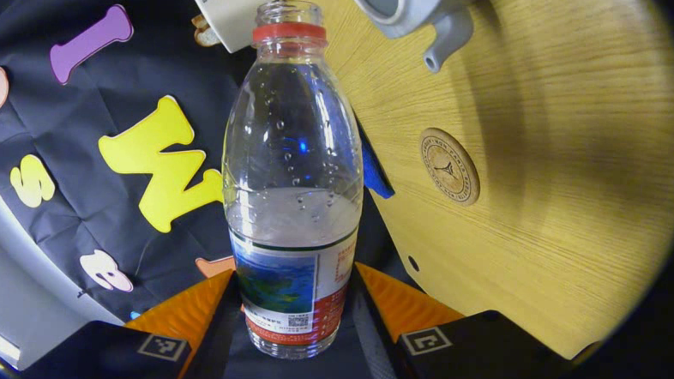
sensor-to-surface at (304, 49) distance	87 mm
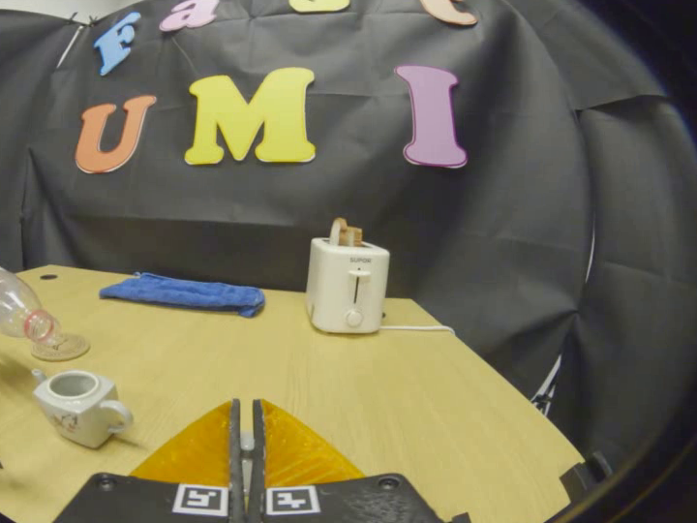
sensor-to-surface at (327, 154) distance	681 mm
